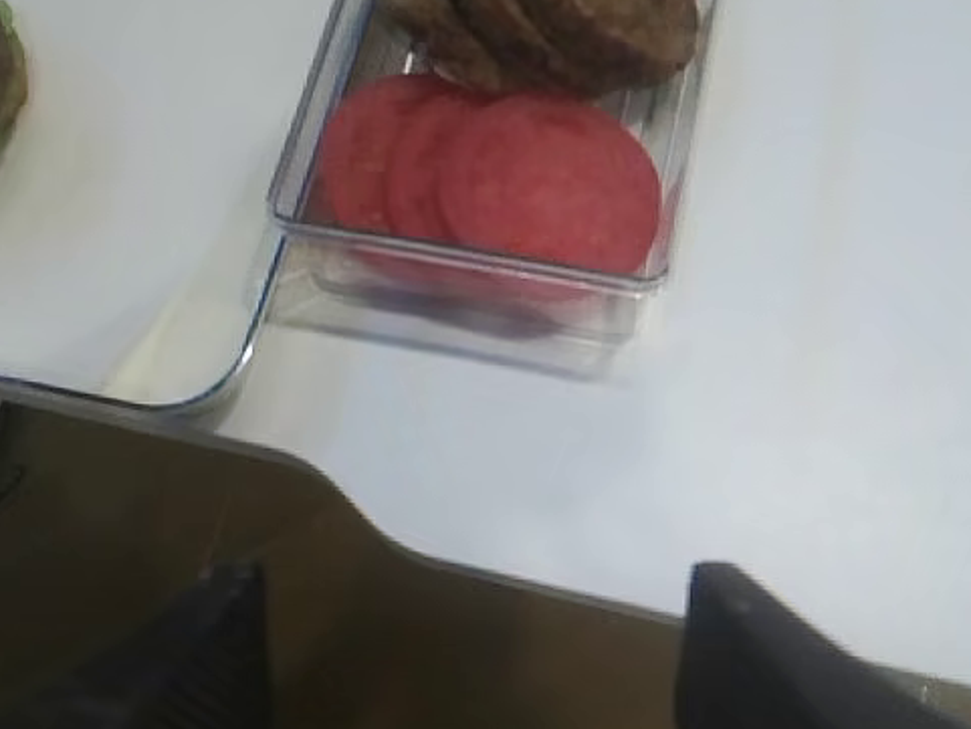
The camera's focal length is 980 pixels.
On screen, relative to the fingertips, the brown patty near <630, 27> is higher.
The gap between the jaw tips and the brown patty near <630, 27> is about 28.3 centimetres.
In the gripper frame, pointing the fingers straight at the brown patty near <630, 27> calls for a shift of 5.5 centimetres right and 7.2 centimetres up.
